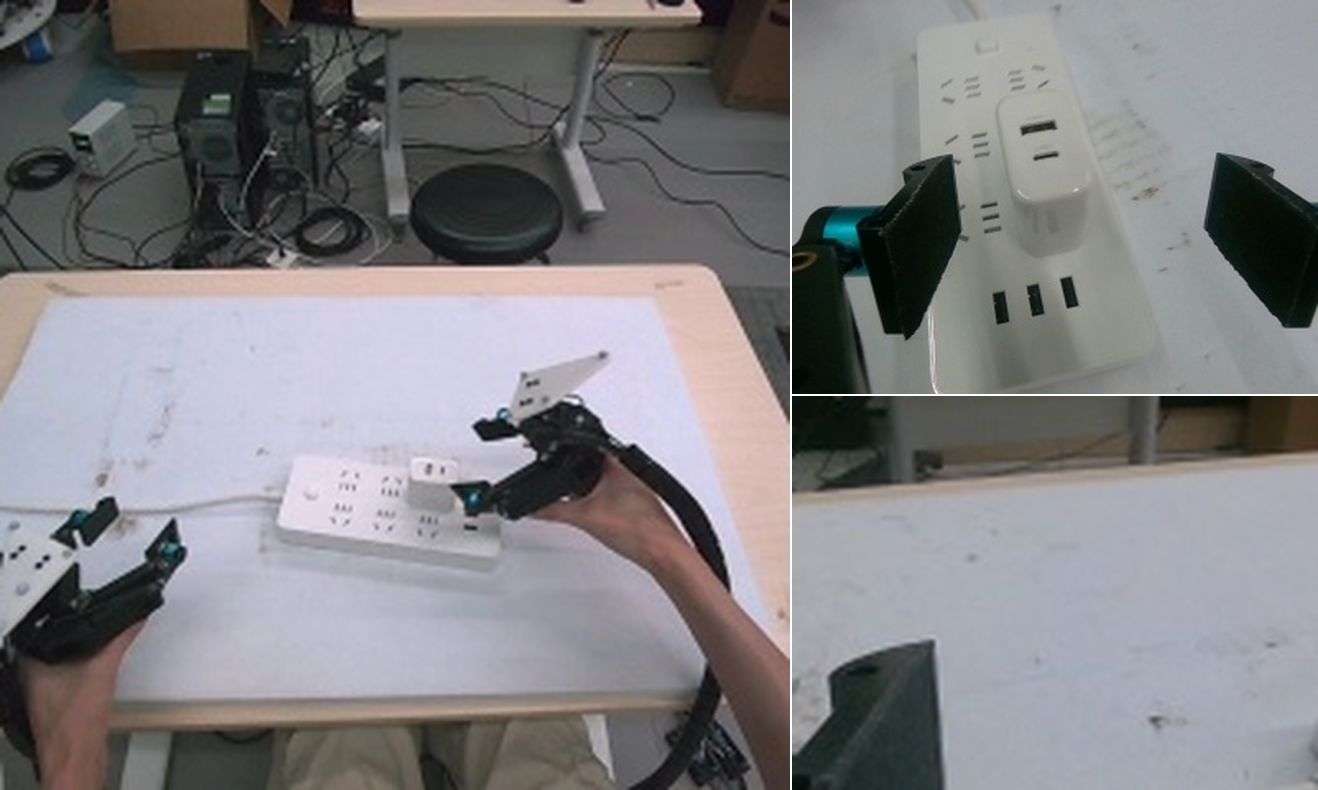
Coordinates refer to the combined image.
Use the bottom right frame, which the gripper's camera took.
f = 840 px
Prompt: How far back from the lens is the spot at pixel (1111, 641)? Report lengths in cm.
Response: 33.6

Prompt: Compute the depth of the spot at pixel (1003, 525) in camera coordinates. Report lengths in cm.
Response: 44.9

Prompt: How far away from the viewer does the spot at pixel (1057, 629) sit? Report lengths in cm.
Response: 34.4

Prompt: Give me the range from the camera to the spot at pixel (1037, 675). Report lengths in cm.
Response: 31.1

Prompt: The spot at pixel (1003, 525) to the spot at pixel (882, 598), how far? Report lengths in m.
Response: 0.100

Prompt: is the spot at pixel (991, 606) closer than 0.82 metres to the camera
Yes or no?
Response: Yes.

